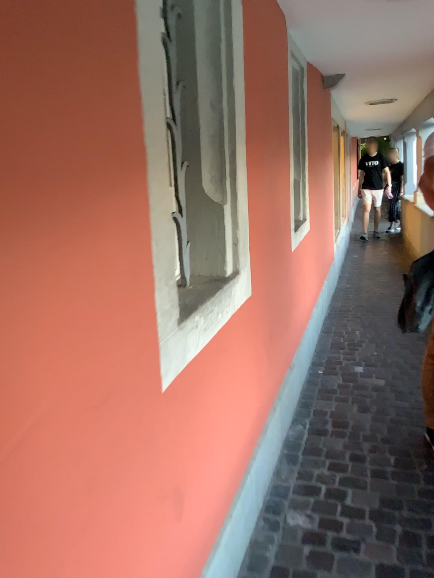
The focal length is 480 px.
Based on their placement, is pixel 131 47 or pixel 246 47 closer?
pixel 131 47

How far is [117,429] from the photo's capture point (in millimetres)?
896

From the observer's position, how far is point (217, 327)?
1.55m

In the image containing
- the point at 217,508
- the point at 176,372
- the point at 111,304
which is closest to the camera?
the point at 111,304

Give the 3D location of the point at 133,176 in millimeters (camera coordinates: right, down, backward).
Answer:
(-159, -205, -924)

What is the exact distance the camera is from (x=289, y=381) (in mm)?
2748

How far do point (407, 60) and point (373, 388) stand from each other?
233 centimetres

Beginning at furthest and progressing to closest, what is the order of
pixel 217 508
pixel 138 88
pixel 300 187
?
pixel 300 187 > pixel 217 508 > pixel 138 88

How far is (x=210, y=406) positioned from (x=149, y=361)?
50 centimetres

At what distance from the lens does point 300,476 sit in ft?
7.02

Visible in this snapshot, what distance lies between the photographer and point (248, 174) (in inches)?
72.5

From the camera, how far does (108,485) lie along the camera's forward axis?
0.87m

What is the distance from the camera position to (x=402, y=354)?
3428mm

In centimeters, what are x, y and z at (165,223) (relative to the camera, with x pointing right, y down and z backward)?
(-11, -13, -106)

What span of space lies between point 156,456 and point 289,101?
2.63m

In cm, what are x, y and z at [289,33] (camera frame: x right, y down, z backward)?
(40, -137, -264)

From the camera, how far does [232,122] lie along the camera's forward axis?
63.7 inches

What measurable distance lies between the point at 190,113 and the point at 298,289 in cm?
170

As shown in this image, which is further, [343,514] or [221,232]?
[343,514]

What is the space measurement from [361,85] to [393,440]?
317 cm

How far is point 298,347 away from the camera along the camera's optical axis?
3055 mm

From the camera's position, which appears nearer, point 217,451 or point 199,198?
point 217,451

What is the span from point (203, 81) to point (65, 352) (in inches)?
45.3
